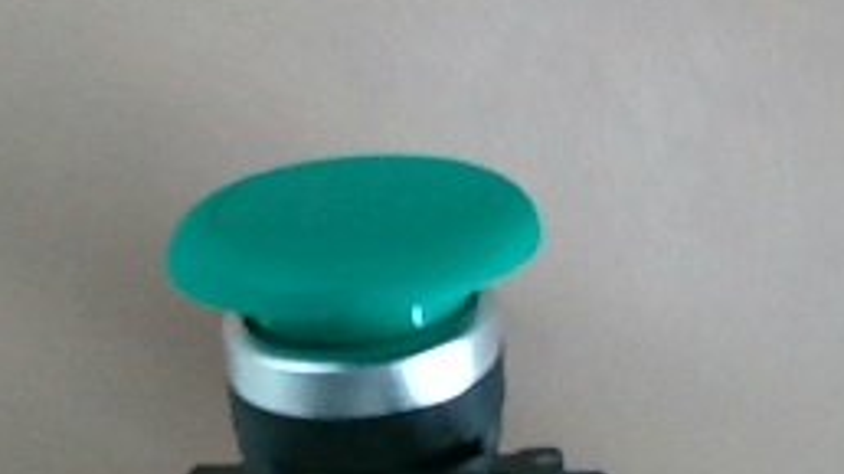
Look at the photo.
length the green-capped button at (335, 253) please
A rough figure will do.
38 mm
